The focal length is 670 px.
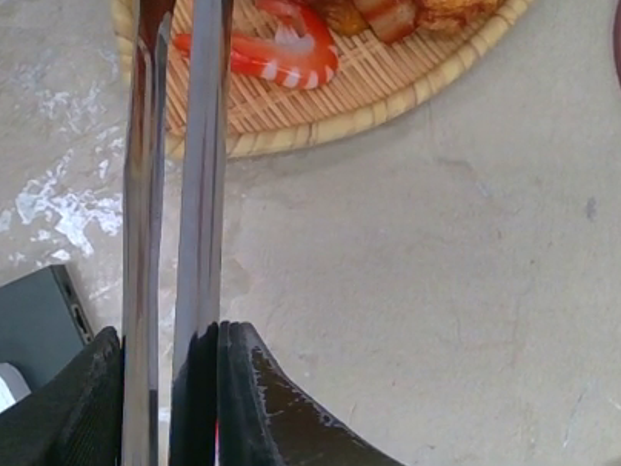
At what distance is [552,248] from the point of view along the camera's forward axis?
0.34 metres

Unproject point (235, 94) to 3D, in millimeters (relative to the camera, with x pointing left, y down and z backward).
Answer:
(35, -63, -302)

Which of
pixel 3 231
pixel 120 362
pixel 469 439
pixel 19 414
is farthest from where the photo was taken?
pixel 469 439

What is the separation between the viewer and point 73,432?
0.266 ft

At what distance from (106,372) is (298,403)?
1.28 inches

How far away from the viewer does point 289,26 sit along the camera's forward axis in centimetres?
30.6

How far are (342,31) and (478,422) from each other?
0.20m

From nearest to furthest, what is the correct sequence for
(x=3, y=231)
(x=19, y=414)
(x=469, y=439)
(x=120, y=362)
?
(x=19, y=414)
(x=120, y=362)
(x=3, y=231)
(x=469, y=439)

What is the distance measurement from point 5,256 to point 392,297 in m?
0.19

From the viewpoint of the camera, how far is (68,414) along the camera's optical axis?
0.09 meters

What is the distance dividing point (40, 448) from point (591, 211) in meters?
0.32

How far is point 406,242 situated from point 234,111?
0.344 feet

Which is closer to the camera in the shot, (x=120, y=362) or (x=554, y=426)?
(x=120, y=362)

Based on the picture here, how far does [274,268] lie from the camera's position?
12.65 inches

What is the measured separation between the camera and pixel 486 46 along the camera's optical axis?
1.021 ft

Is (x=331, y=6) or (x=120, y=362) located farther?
(x=331, y=6)

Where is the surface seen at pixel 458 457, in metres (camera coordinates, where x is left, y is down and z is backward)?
(-0.069, 0.107, -0.331)

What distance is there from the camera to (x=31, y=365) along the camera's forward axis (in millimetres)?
280

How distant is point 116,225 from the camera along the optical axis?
31.2 cm

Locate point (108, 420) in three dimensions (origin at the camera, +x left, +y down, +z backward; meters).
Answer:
(0.030, 0.028, -0.096)

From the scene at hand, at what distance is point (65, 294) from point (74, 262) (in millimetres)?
26

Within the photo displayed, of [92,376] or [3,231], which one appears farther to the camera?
[3,231]

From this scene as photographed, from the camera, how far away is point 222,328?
137mm
